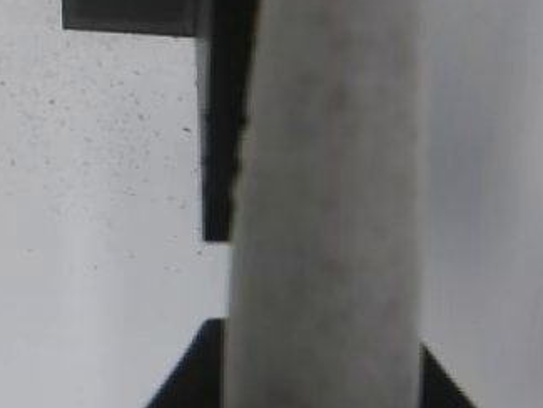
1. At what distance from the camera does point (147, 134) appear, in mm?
200
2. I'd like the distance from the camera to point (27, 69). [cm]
19.1
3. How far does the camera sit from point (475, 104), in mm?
204
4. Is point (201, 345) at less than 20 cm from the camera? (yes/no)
Yes.
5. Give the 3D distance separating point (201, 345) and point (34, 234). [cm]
11.1
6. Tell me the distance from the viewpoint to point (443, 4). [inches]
7.6
